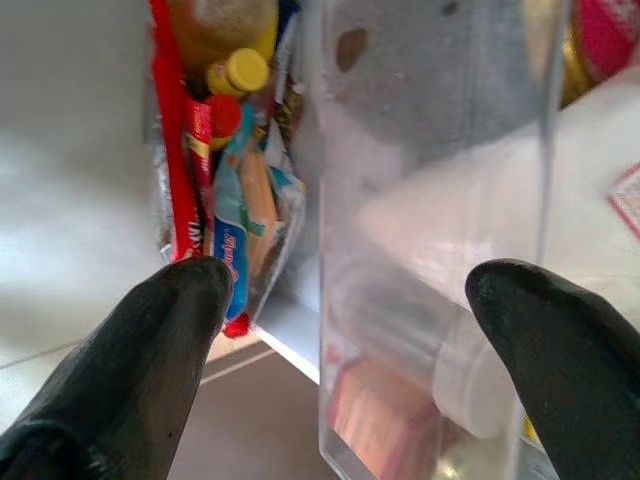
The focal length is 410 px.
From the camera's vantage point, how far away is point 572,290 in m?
0.075

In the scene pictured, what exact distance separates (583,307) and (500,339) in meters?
0.022

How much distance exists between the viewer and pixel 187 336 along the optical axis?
0.073m

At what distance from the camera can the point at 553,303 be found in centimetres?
7.3

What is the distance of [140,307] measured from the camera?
6.7cm

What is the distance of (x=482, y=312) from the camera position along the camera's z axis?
0.095 m

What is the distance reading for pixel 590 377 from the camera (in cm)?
6.5

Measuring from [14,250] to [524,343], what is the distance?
622 millimetres

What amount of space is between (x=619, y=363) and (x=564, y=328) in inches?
0.40

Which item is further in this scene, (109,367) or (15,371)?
(15,371)

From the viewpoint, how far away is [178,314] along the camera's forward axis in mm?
71

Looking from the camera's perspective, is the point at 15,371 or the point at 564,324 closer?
the point at 564,324

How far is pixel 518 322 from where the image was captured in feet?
0.266

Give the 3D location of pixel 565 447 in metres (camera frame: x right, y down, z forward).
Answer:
(0.044, 0.038, 0.071)

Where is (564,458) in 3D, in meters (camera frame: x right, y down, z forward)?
(0.044, 0.040, 0.072)

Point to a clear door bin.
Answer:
(430, 199)

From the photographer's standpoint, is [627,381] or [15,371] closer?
[627,381]

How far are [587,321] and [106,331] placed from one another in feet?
0.257
